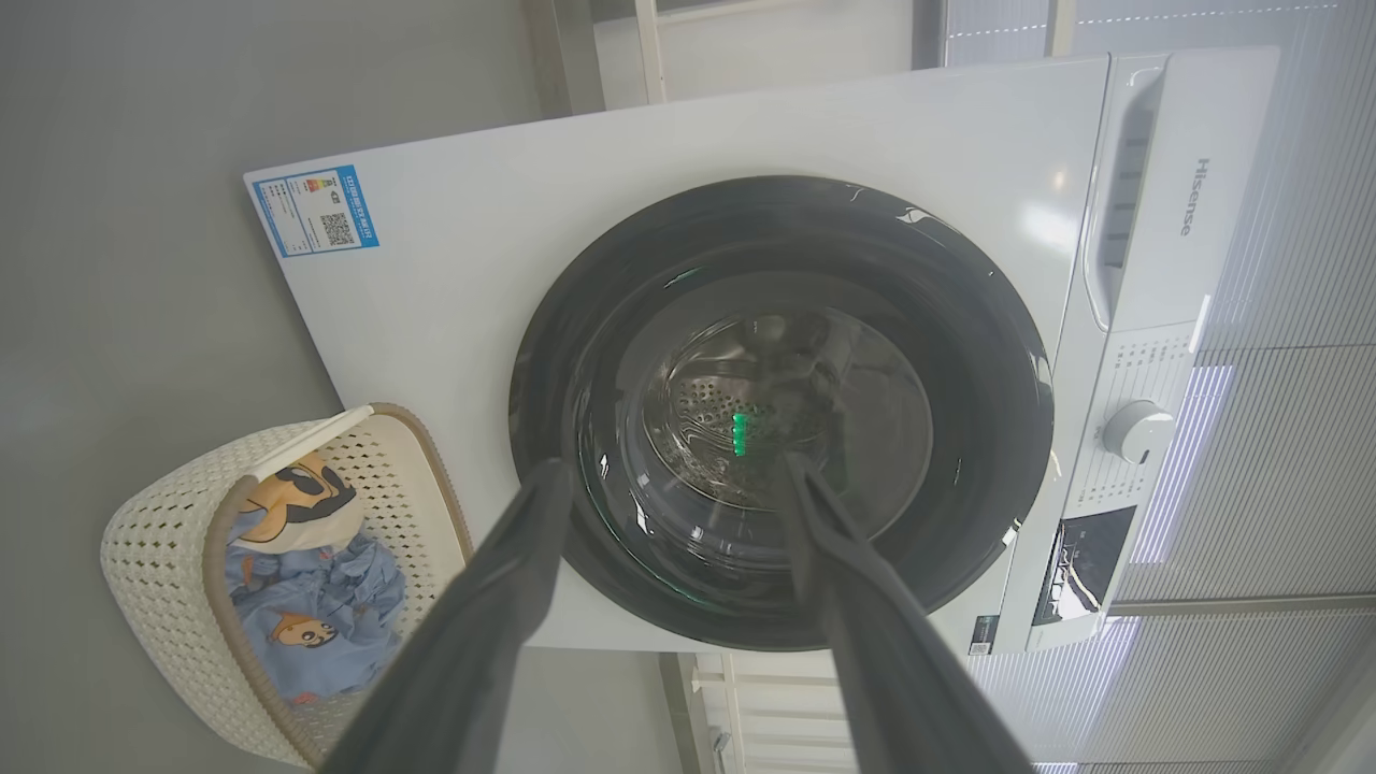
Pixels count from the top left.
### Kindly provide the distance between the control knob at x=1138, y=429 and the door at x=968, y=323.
199 mm

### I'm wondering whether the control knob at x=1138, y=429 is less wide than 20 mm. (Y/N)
N

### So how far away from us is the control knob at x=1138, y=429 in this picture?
456 mm

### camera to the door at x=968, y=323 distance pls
417 mm

